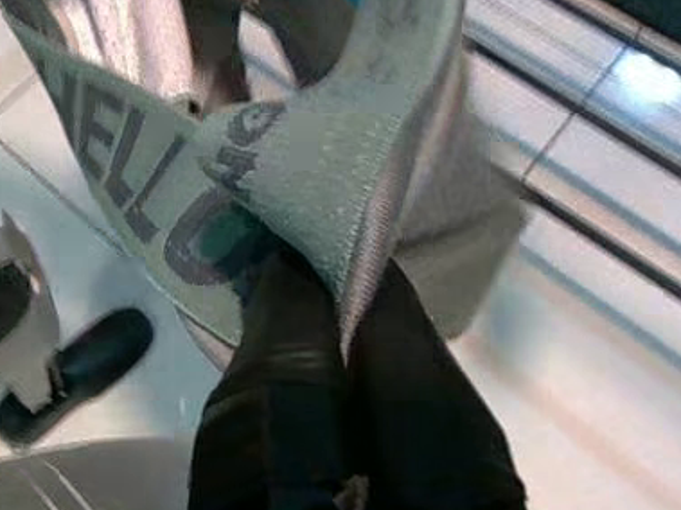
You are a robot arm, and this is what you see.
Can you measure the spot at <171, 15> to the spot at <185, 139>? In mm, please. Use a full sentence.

Going straight from the spot at <171, 15> to the spot at <185, 139> covers 63 mm.

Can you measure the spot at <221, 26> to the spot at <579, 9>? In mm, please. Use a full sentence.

Going straight from the spot at <221, 26> to the spot at <579, 9> covers 796 mm.

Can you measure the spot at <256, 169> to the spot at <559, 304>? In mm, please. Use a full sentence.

Going straight from the spot at <256, 169> to the spot at <559, 304> covers 705 mm.

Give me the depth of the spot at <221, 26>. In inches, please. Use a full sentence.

The camera is separated from the spot at <221, 26> by 6.6 in.

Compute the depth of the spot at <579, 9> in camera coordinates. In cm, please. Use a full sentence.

Looking through the camera, the spot at <579, 9> is about 86.2 cm away.

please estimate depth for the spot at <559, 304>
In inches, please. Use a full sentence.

The spot at <559, 304> is at a depth of 29.5 in.

